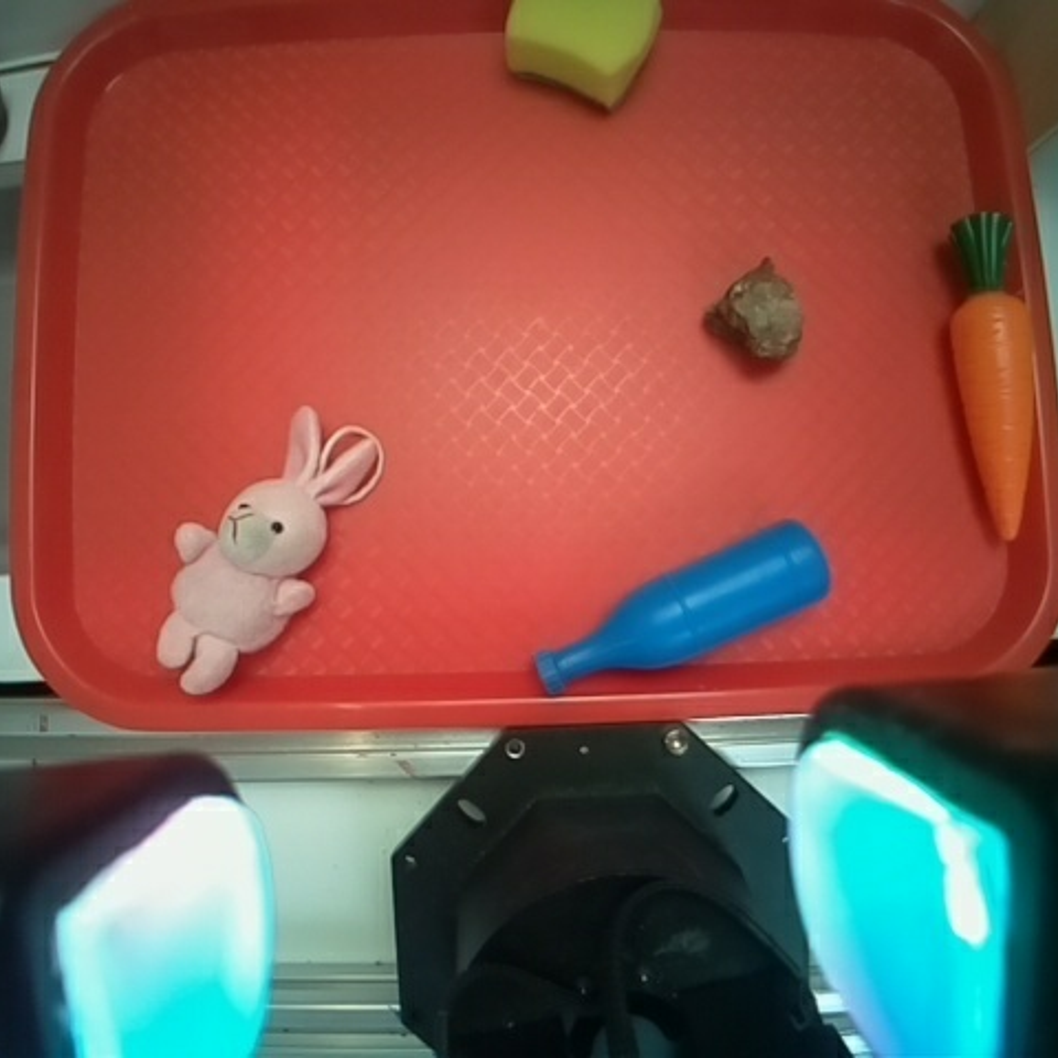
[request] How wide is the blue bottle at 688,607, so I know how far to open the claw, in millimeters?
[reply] 31 millimeters
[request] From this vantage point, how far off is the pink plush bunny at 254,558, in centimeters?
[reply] 25.9 centimeters
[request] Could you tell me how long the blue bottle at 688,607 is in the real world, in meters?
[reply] 0.108 meters
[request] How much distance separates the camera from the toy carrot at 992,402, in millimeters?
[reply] 273 millimeters
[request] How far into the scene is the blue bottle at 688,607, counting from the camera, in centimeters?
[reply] 24.9 centimeters
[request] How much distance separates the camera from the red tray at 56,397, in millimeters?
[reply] 278 millimeters
